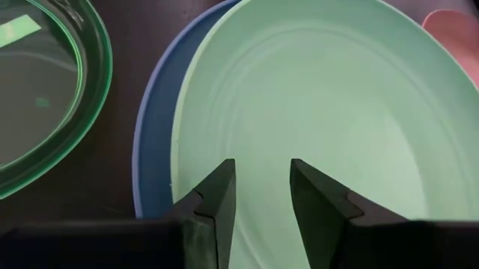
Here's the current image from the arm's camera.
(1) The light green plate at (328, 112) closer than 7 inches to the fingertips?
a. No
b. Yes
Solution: b
